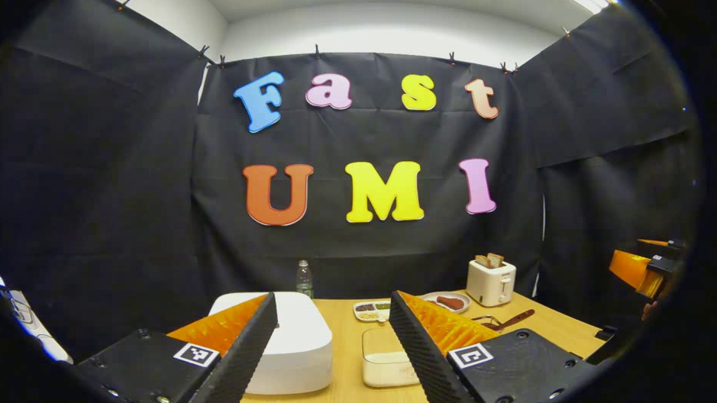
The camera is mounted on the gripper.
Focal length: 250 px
Query: hey which is further back, the spot at pixel (515, 49) or the spot at pixel (264, 211)
Result: The spot at pixel (515, 49).
Query: How distant is the spot at pixel (301, 76) from the spot at pixel (515, 49)? I need it in cm. A rough figure will do.
Result: 179 centimetres.
Query: Distance of the spot at pixel (386, 114) from camera < 200 centimetres? Yes or no?
Result: Yes.
Query: Can you see whether the spot at pixel (304, 328) or the spot at pixel (225, 68) is farther from the camera?
Result: The spot at pixel (225, 68).
Query: Checking: how far is the spot at pixel (138, 182) from my camera right now? I need it in cm. A rough figure will do.
Result: 63 centimetres.
Query: How distant is the spot at pixel (304, 328) from the spot at pixel (264, 211)? I need it in cm. A rough figure will do.
Result: 75 centimetres.
Query: distance camera the spot at pixel (301, 76)
I need it in cm. A rough figure will do.
Result: 106 centimetres.
